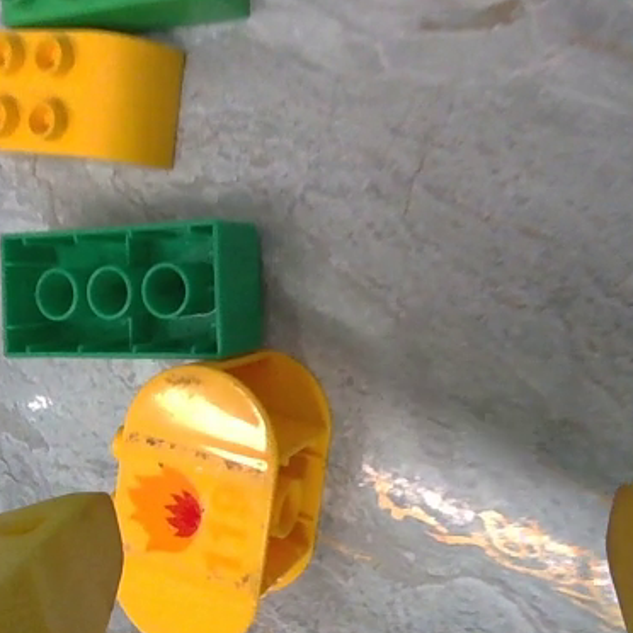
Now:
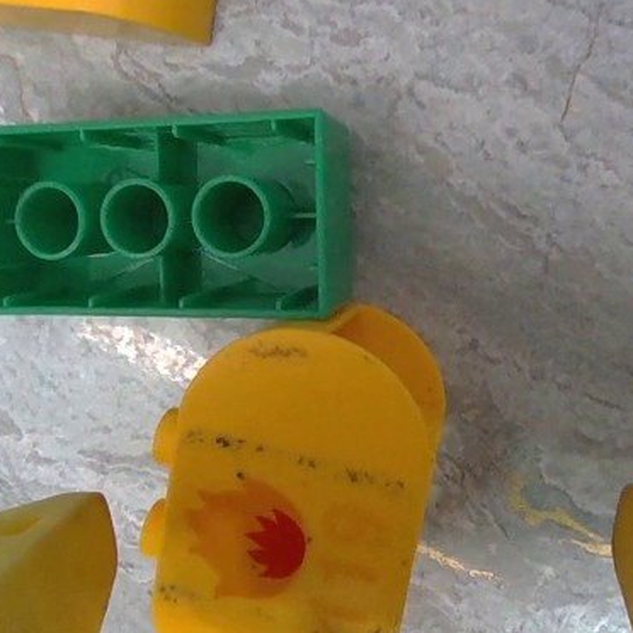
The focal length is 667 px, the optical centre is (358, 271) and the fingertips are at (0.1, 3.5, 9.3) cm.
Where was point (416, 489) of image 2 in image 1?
[268, 473]
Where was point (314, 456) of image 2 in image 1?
[205, 451]
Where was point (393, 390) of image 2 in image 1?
[252, 404]
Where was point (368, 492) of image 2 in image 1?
[238, 476]
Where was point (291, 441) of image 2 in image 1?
[191, 441]
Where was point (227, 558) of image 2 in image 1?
[153, 523]
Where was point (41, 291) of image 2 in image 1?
[53, 342]
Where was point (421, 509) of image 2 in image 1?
[272, 489]
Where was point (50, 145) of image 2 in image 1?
[62, 243]
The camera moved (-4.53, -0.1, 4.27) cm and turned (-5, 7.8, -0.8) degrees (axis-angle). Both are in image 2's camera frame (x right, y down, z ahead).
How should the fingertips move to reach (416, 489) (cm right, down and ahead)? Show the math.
Same point in image 1: (268, 473)
Lens distortion: small
Corrected for the turn = (268, 473) rotated by (5, -7.8, 0.8) degrees = (174, 414)
Disparity in x = 174 - 416 = -242 px
Pixels from centre = 174 - 358 = -184 px
Depth = (focal length · move right - pixels from centre · move ahead) / disparity = (667 · (-4.53) - (-184) · 4.27) / (-242) = (-3021.51 - (-785.68)) / (-242) = -2235.83 / (-242) = 9.2 cm
Right of the camera = (x - centre x) · depth / focal length = (416 - 358) · 9.2 / 667 = 0.8 cm
Down from the camera = (y - centre y) · depth / focal length = (489 - 271) · 9.2 / 667 = 3.0 cm
Offset = (right, down, depth) - fingertips = (0.8, 3.0, 9.2) - (0.1, 3.5, 9.3) = (0.7, -0.5, -0.1) cm
Between the fingers? yes
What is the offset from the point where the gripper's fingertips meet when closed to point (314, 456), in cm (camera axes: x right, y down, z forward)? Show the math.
Same point in image 1: (205, 451)
Lens distortion: small
Corrected for the turn = (205, 451) rotated by (5, -7.8, 0.8) degrees = (108, 393)
Disparity in x = 108 - 314 = -206 px
Pixels from centre = 108 - 358 = -250 px
Depth = (focal length · move right - pixels from centre · move ahead) / disparity = (667 · (-4.53) - (-250) · 4.27) / (-206) = (-3021.51 - (-1067.5)) / (-206) = -1954.01 / (-206) = 9.5 cm
Right of the camera = (x - centre x) · depth / focal length = (314 - 358) · 9.5 / 667 = -0.6 cm
Down from the camera = (y - centre y) · depth / focal length = (456 - 271) · 9.5 / 667 = 2.6 cm
Offset = (right, down, depth) - fingertips = (-0.6, 2.6, 9.5) - (0.1, 3.5, 9.3) = (-0.7, -0.9, 0.2) cm
Between the fingers? maybe
